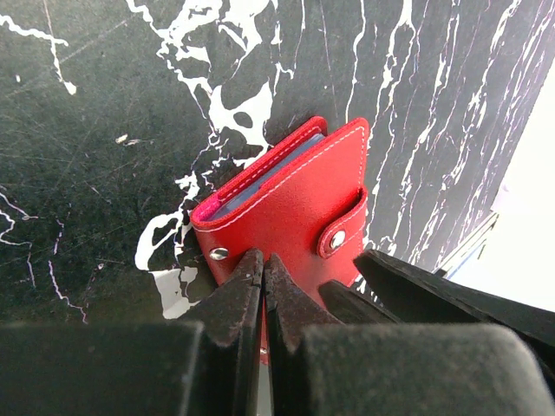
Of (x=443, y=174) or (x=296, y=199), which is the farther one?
(x=443, y=174)

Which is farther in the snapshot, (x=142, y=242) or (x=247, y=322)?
(x=142, y=242)

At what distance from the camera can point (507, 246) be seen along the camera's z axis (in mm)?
607

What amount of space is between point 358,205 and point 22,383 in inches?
6.28

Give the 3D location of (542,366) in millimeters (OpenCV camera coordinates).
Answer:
(83, 50, 119)

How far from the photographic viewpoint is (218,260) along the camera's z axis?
132 millimetres

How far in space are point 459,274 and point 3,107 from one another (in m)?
0.63

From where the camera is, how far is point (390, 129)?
21.2cm

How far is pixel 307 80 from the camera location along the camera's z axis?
0.14 metres

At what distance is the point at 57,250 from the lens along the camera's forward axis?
97 mm

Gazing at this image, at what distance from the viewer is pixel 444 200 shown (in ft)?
1.17

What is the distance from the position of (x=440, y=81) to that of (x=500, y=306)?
15.5 cm

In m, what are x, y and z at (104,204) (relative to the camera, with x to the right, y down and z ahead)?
(-0.048, -0.001, 0.101)

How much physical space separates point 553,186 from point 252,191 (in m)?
0.56

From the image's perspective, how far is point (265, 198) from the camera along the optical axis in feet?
0.43

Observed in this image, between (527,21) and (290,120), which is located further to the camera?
(527,21)

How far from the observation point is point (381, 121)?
19.9cm

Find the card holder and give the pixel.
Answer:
[288, 204]
